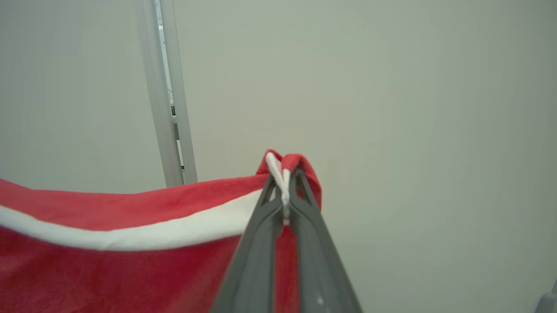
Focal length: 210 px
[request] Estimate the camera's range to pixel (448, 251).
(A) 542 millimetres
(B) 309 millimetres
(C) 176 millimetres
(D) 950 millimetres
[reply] (A) 542 millimetres
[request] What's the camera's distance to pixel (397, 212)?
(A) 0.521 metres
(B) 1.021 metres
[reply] (A) 0.521 metres
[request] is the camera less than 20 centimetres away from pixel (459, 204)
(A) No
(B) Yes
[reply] (A) No
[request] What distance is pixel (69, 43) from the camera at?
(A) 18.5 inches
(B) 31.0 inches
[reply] (A) 18.5 inches
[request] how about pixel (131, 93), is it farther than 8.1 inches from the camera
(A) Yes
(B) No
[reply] (A) Yes
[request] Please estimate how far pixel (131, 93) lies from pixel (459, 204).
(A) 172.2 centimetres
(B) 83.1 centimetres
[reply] (B) 83.1 centimetres
